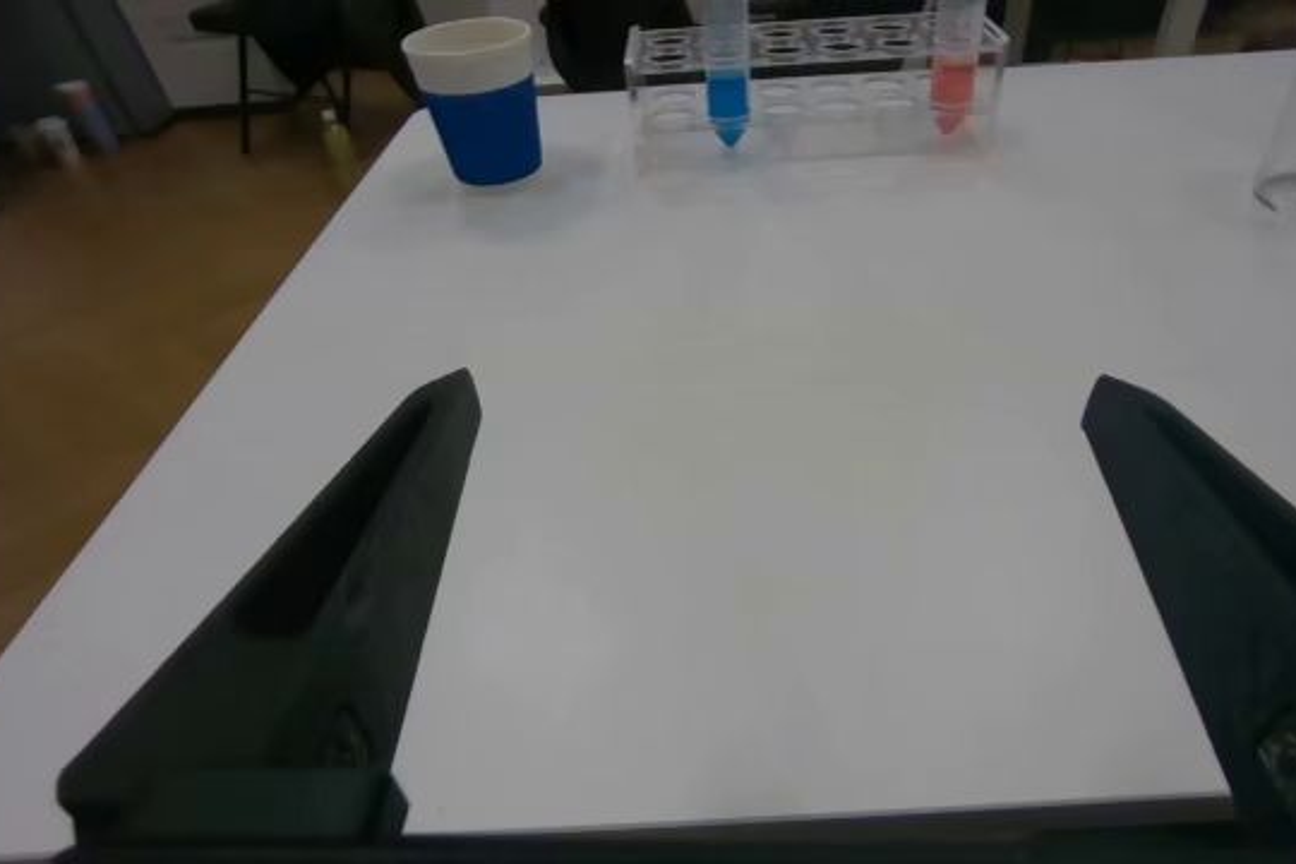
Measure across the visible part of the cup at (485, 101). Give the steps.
Actual size ≈ 6.5 cm
Endpoints: (428, 106), (535, 98)
Size in the image = sqrt((535 - 428)^2 + (106 - 98)^2) = 107 px
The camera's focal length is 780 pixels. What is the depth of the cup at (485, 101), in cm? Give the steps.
Distance = focal length * actual size / size in the image = 780 * 6.5 / 107 = 47.4 cm
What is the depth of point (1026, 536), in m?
0.279
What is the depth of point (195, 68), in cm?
266.8
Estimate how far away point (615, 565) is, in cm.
28.0
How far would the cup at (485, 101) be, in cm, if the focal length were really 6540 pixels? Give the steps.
Distance = focal length * actual size / size in the image = 6540 * 6.5 / 107 = 397.3 cm
